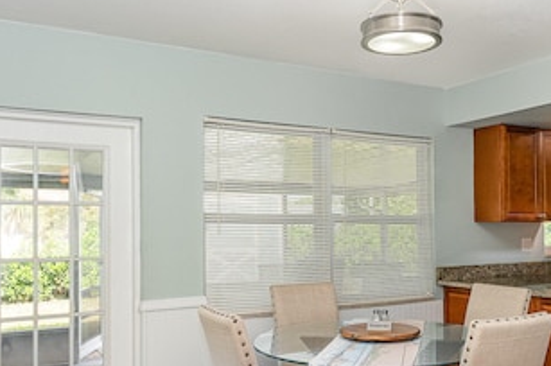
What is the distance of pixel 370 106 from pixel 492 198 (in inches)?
49.7

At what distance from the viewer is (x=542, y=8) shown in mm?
2932

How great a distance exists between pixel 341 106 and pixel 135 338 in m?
2.10

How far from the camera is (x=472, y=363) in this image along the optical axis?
209 centimetres

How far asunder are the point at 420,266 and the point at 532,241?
4.26ft

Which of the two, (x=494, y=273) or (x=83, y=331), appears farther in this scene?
(x=494, y=273)

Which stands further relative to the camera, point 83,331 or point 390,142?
point 390,142

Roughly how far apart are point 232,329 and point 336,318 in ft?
5.00

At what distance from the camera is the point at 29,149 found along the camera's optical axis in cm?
356

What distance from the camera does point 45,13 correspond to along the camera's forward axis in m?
3.31

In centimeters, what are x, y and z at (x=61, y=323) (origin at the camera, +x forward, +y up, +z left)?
(357, -82, 121)

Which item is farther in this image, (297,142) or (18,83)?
(297,142)

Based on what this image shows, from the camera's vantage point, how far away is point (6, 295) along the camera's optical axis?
3451 millimetres

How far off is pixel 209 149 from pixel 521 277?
2.89m

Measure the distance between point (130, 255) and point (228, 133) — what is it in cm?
99

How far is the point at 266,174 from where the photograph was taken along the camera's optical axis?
407 cm

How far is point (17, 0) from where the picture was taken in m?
3.14

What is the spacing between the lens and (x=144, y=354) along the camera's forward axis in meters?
3.64

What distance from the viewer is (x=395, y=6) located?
9.66 feet

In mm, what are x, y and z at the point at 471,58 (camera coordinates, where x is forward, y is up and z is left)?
(3862, 816, -1287)

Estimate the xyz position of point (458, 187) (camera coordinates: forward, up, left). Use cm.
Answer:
(479, -4, -151)
